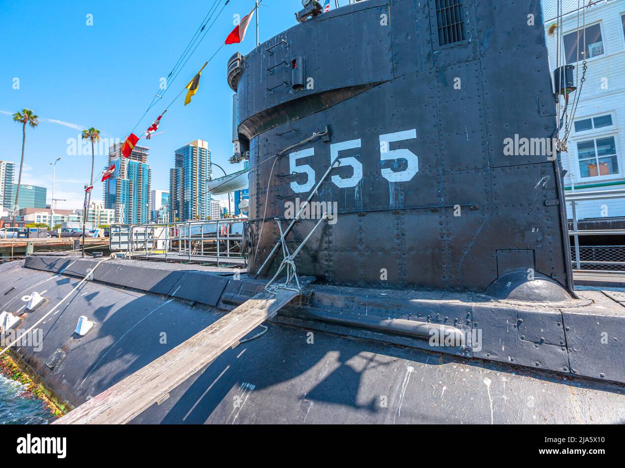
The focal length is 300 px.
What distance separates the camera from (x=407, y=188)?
386 centimetres

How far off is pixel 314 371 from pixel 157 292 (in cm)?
532

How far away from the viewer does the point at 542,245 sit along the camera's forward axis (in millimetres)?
3303

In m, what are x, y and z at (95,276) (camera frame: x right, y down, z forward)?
(-6.95, 1.37, 9.71)

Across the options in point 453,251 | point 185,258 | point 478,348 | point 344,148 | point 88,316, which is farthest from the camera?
point 185,258

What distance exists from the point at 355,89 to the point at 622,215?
546 inches

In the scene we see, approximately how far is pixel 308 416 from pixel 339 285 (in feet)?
5.89

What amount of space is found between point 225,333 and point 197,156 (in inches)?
2715

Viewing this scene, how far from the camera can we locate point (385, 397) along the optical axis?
114 inches

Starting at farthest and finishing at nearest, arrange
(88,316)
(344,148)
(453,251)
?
1. (88,316)
2. (344,148)
3. (453,251)

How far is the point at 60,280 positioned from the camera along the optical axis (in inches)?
412

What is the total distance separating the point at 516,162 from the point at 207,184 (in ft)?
62.9

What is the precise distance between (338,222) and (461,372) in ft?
7.50

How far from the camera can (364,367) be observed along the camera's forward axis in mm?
3267

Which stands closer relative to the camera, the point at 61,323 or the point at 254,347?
the point at 254,347

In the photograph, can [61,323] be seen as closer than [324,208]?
No

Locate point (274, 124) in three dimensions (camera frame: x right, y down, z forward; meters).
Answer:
(-0.64, -1.87, 5.16)

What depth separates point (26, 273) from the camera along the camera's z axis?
41.2 feet

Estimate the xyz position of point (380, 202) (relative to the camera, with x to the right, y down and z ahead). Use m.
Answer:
(0.89, -0.41, 4.00)

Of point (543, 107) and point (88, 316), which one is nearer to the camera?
point (543, 107)

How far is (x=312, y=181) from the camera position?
4.55 m

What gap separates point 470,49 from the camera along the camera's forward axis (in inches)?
145
